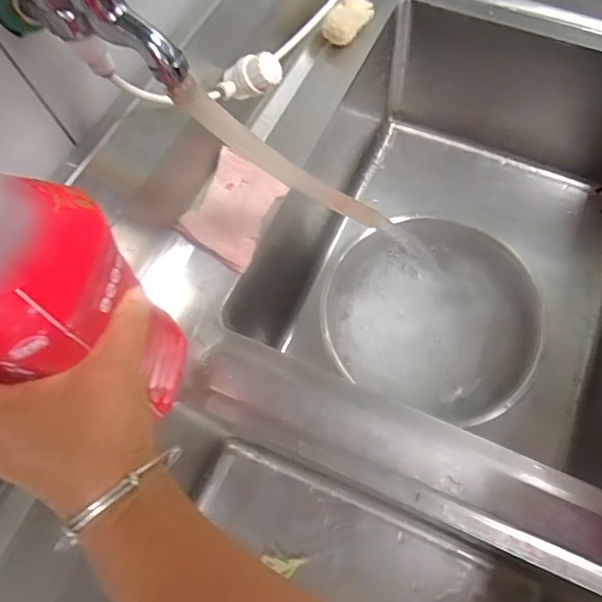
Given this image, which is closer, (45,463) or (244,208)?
(45,463)

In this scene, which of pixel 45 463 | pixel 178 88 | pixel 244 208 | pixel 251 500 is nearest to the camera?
pixel 45 463

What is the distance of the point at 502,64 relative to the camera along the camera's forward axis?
0.683m

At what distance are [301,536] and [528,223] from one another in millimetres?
563

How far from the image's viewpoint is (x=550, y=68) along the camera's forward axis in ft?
2.148

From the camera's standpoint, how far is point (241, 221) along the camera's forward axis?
51.3 cm

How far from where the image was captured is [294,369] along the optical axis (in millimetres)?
461

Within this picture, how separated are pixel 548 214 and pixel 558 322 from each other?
0.187 metres

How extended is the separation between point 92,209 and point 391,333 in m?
0.480

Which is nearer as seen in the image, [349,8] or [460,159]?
[349,8]

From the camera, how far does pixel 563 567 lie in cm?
38.5

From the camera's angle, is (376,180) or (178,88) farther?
(376,180)

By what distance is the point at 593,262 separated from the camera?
747 millimetres

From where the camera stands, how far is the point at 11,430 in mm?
250

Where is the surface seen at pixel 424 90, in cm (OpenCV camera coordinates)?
(20.1, -34.2, 77.8)

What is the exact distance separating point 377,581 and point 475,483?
0.909ft

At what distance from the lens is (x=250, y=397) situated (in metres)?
0.457

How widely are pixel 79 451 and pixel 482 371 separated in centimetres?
51.5

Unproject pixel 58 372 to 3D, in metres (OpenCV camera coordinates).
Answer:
(-0.114, 0.033, 0.261)

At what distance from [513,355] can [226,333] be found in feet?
1.234

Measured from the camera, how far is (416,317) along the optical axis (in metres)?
0.674

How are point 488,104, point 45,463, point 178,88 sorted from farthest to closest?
point 488,104, point 178,88, point 45,463

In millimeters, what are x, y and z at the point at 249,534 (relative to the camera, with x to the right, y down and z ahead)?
(-57, 273, 646)
